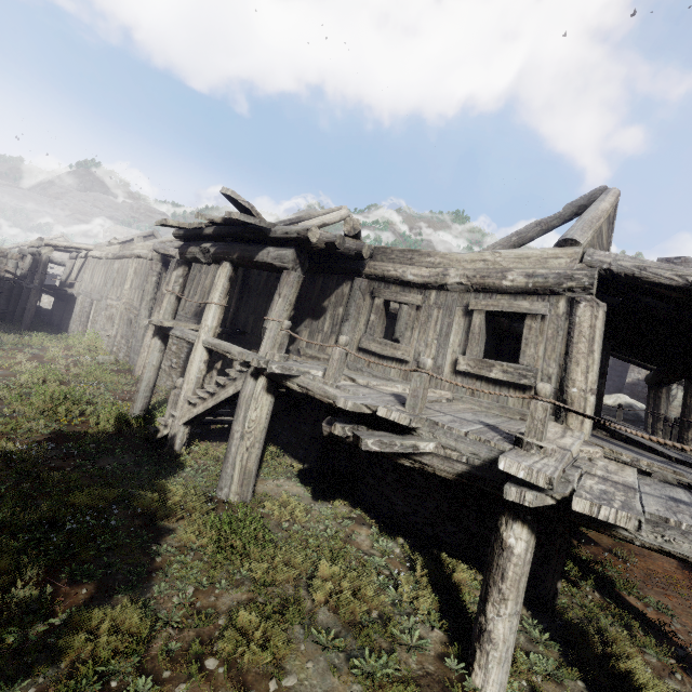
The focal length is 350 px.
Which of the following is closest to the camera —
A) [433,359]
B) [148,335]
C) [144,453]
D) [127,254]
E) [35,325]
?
[433,359]

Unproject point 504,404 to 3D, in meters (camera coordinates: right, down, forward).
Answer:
(2.78, 1.04, 6.08)

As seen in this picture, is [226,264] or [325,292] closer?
[226,264]

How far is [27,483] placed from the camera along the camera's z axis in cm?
598

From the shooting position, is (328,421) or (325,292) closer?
(328,421)

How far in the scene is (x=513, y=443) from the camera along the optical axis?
401cm

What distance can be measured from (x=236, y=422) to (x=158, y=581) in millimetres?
2721

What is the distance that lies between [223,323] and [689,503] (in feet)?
37.5

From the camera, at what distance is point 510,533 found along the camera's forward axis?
379 centimetres

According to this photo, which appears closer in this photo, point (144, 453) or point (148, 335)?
point (144, 453)

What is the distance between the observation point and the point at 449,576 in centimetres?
532

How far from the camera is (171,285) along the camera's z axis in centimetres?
957

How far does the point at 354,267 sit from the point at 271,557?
6.29 metres

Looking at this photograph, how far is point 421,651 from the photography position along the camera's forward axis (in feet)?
13.2

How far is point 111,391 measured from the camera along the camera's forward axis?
11.9 metres

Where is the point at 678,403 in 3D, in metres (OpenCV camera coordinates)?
(13.39, 2.33, 13.94)

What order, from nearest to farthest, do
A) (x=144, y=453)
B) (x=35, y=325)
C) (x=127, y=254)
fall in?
(x=144, y=453) → (x=127, y=254) → (x=35, y=325)

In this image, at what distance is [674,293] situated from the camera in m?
5.11

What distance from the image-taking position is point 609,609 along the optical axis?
5355 mm

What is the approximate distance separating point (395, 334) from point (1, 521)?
353 inches

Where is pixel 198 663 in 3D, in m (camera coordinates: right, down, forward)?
(-1.43, 3.08, 3.35)

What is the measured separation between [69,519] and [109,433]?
3.71m

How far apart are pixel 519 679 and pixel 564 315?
500 cm
